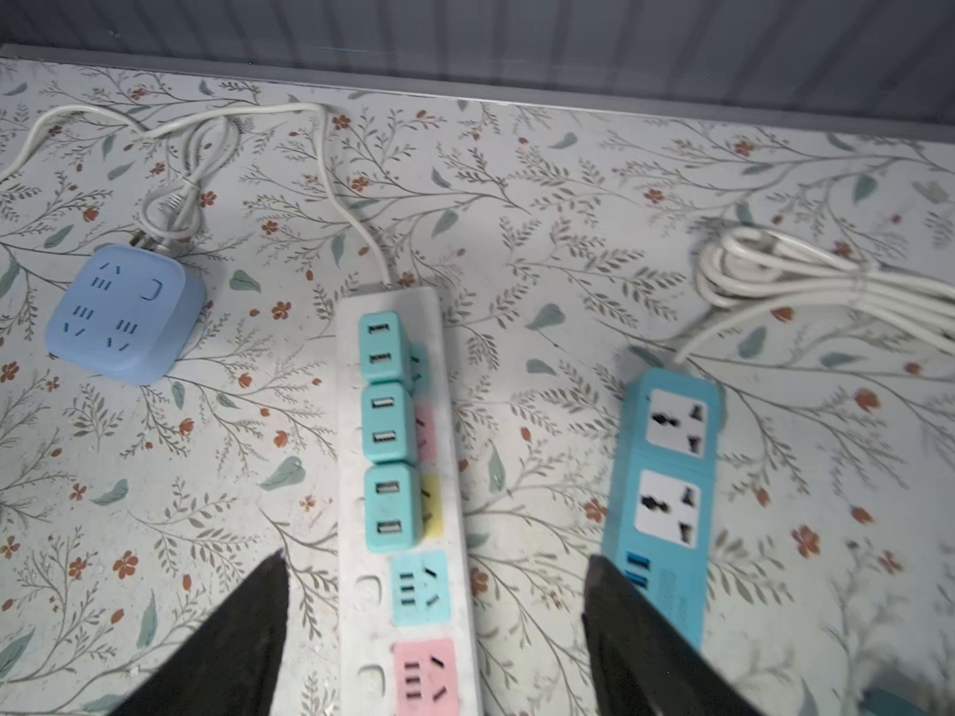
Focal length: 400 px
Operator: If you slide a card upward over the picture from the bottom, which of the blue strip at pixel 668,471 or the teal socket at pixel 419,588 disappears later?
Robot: the blue strip
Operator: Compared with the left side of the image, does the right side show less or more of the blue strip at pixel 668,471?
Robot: more
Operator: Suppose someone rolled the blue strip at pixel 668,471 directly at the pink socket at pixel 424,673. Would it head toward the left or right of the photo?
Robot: left
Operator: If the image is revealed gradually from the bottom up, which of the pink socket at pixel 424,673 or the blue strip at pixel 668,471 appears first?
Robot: the pink socket
